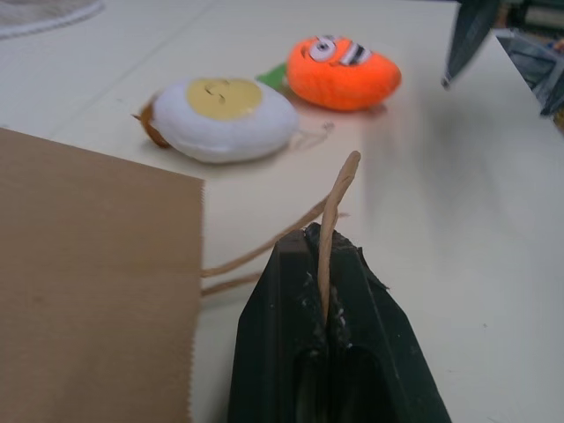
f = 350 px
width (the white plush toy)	5.3 centimetres
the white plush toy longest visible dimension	10.1 centimetres
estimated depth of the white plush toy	20.3 centimetres
